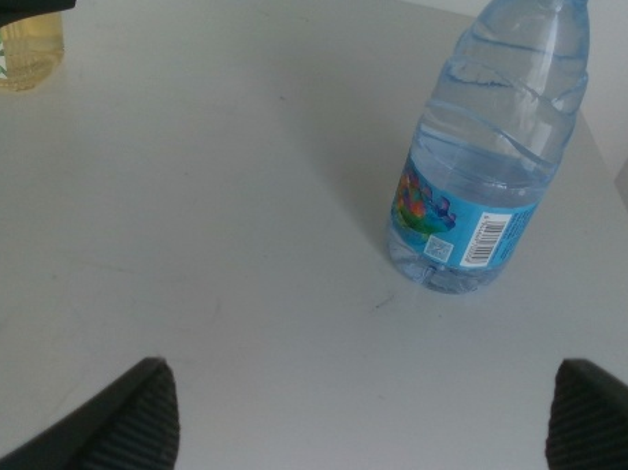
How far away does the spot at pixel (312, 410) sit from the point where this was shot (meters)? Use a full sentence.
The camera sees the spot at pixel (312, 410) at a depth of 0.246 meters.
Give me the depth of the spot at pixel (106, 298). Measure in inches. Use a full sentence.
Measured from the camera, the spot at pixel (106, 298) is 10.6 inches away.
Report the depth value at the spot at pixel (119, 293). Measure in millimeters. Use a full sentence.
In camera coordinates, the spot at pixel (119, 293) has a depth of 271 millimeters.
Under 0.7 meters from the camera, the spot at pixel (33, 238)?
yes
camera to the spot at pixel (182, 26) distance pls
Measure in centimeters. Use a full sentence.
In this image, the depth of the spot at pixel (182, 26) is roughly 46.0 centimeters.
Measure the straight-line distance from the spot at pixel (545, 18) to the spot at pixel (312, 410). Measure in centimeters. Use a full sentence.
The estimated distance from the spot at pixel (312, 410) to the spot at pixel (545, 18) is 17.2 centimeters.
